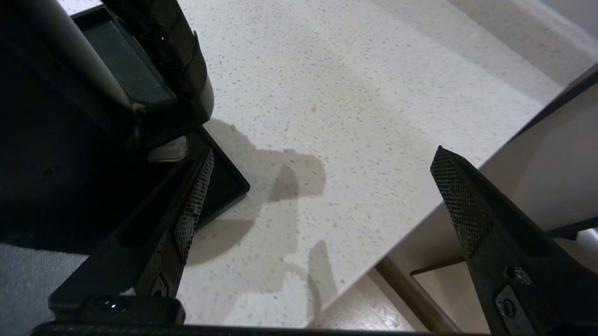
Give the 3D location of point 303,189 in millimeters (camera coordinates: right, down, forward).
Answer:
(2, 15, 251)

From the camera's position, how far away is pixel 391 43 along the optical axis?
0.334m

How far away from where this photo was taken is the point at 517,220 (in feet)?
0.264

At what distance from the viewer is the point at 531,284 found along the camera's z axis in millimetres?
66

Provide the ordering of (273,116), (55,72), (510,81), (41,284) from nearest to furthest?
(55,72)
(41,284)
(273,116)
(510,81)

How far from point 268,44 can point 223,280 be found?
23.6 centimetres

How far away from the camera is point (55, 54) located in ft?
0.431

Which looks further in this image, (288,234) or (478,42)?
(478,42)

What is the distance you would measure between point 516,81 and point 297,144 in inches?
10.07

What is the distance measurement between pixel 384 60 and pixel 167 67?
0.810ft

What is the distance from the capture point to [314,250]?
0.757 ft

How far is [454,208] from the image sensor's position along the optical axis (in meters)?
0.104

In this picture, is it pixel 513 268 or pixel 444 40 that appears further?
pixel 444 40

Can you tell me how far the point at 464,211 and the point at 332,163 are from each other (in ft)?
0.558

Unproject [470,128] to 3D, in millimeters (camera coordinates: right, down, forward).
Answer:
(165, -42, 293)

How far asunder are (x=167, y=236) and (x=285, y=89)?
0.237 meters

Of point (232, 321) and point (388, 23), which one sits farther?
point (388, 23)

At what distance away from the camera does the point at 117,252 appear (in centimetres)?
7.1

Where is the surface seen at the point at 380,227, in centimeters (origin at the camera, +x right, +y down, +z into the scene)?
(6.3, 4.6, 24.3)

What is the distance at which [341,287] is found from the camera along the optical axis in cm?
22.1

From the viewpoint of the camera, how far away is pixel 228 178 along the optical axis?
0.236 metres

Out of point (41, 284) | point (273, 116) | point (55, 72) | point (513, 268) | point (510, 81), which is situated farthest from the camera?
point (510, 81)

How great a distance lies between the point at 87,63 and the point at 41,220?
114 mm
